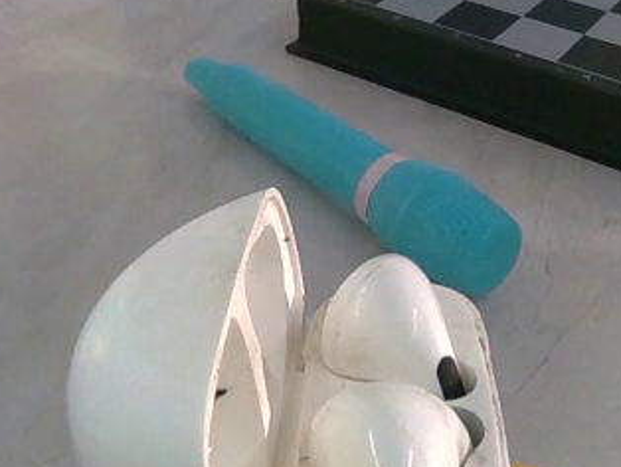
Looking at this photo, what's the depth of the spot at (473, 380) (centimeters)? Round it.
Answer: 8 centimeters
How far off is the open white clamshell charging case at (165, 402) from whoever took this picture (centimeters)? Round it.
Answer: 6 centimeters
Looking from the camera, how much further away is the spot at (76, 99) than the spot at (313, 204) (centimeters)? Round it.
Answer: 8 centimeters
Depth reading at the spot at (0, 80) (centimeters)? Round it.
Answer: 49 centimeters
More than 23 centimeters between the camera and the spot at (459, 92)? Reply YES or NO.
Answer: YES
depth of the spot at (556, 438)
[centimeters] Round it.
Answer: 28 centimeters
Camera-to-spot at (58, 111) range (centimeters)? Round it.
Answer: 46 centimeters
